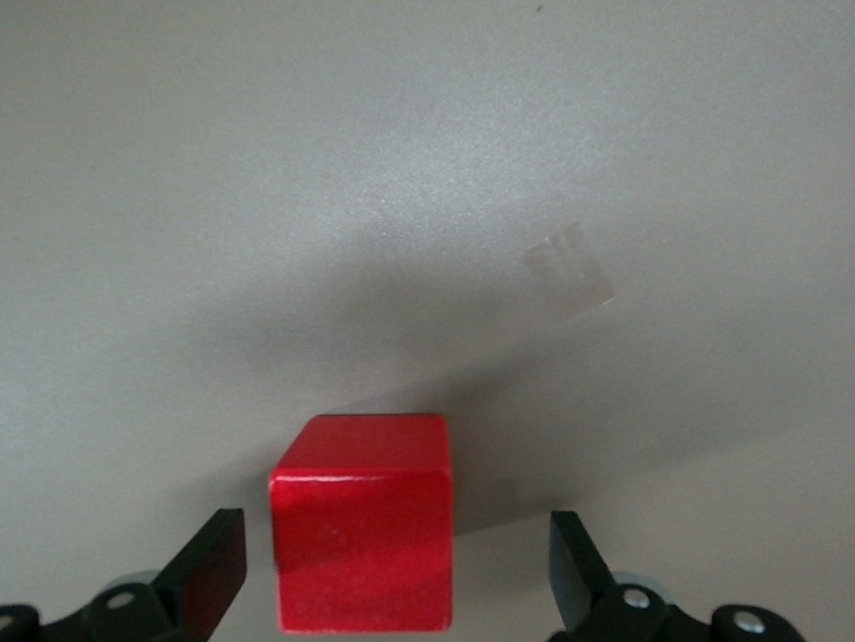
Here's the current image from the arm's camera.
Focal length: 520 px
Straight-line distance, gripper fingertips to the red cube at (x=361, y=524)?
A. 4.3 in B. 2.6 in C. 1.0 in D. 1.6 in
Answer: C
